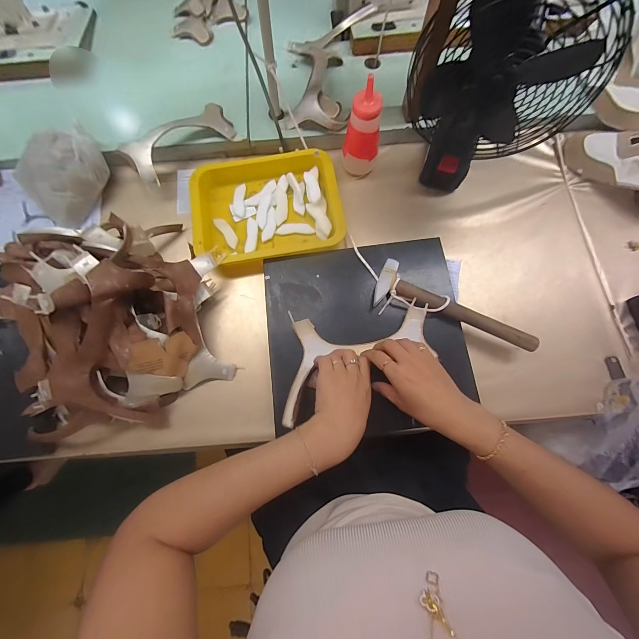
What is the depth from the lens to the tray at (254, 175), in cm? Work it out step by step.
Opposite edges: (190, 219), (340, 196)
True size parallel to the image plane ≈ 27.3 cm
Size in the image = √((340 - 190)² + (219 - 196)²) = 152 px
Focal length ≈ 280 px
Depth = focal length × true size / size in the image = 280 × 27.3 / 152 = 50.3 cm
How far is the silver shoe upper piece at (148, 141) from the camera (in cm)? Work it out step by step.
Opposite edges: (134, 168), (223, 114)
True size parallel to the image plane ≈ 18.8 cm
Size in the image = √((223 - 134)² + (168 - 114)²) = 104 px
Depth = focal length × true size / size in the image = 280 × 18.8 / 104 = 50.6 cm
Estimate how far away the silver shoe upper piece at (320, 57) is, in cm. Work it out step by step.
Opposite edges: (366, 4), (330, 131)
True size parallel to the image plane ≈ 25.5 cm
Size in the image = √((366 - 330)² + (131 - 4)²) = 132 px
Depth = focal length × true size / size in the image = 280 × 25.5 / 132 = 54.1 cm
